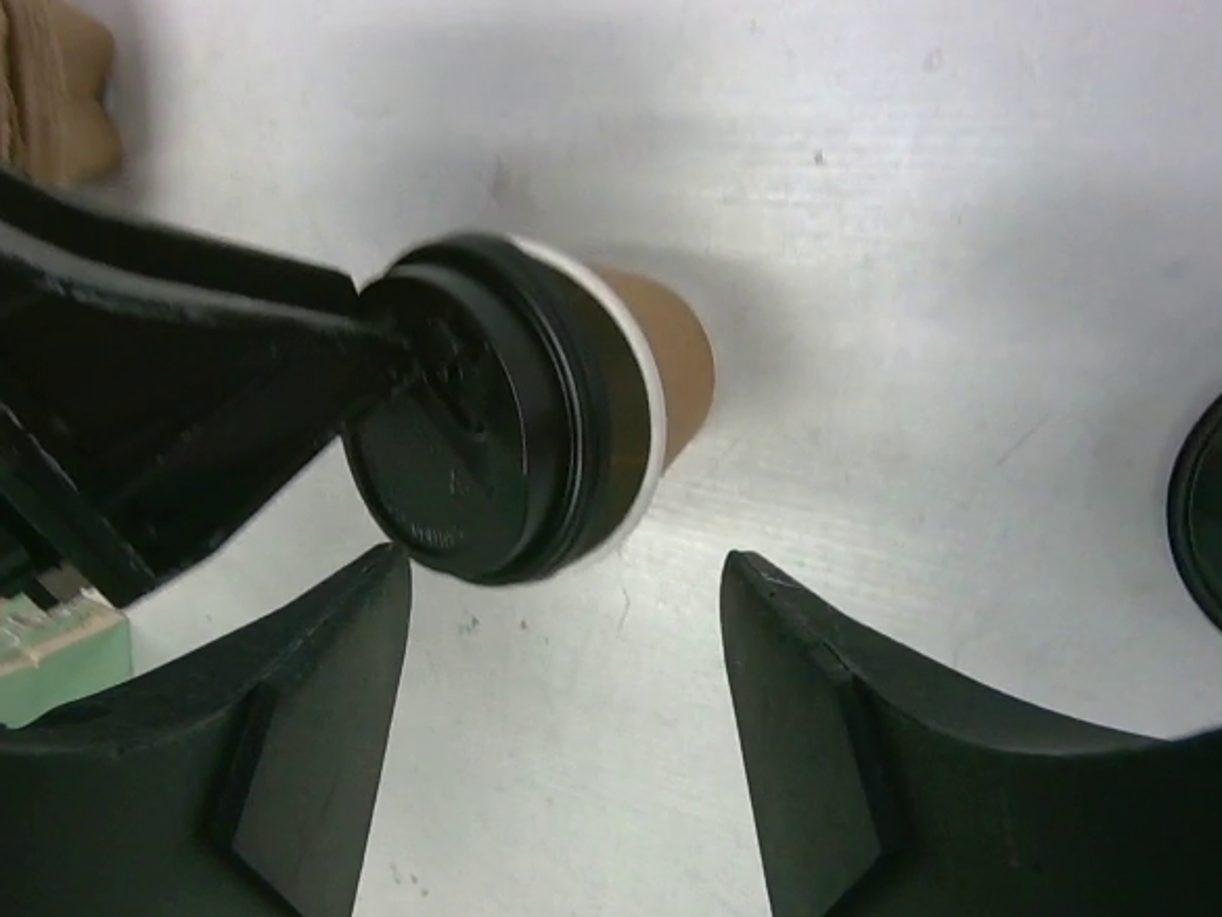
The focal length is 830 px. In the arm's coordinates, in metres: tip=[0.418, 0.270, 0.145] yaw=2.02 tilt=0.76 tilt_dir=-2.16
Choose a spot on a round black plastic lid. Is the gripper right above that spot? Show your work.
Round black plastic lid: at (1212, 476)
Going straight down, the gripper lands at: (753, 433)
Error right in the image ≈ 0.122 m
Error up in the image ≈ 0.004 m
Image right, in the arm's axes = (cos(yaw), sin(yaw)) = (cos(2.02), sin(2.02)) = (-0.434, 0.901)
Image up, in the arm's axes = (-sin(yaw), cos(yaw)) = (-0.901, -0.434)
Move = error right × image right + error up × image up = 0.122 × (-0.434, 0.901) + 0.004 × (-0.901, -0.434) = (-0.057, 0.108) m
New position = tip + move = (0.418, 0.270) + (-0.057, 0.108) = (0.361, 0.378) m
Distance to move = √((-0.057)² + 0.108²) = 0.122 m
Lined up (within 0.02 m)? 0.122 ≥ 0.02, so no
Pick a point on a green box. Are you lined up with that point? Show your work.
Green box: at (3, 660)
Going straight down, the gripper lands at: (753, 433)
Error right in the image ≈ -0.350 m
Error up in the image ≈ -0.136 m
Image right, in the arm's axes = (cos(yaw), sin(yaw)) = (cos(2.02), sin(2.02)) = (-0.434, 0.901)
Image up, in the arm's axes = (-sin(yaw), cos(yaw)) = (-0.901, -0.434)
Move = error right × image right + error up × image up = -0.350 × (-0.434, 0.901) + (-0.136) × (-0.901, -0.434) = (0.274, -0.256) m
New position = tip + move = (0.418, 0.270) + (0.274, -0.256) = (0.692, 0.014) m
Distance to move = √(0.274² + (-0.256)²) = 0.375 m
Lined up (within 0.02 m)? 0.375 ≥ 0.02, so no
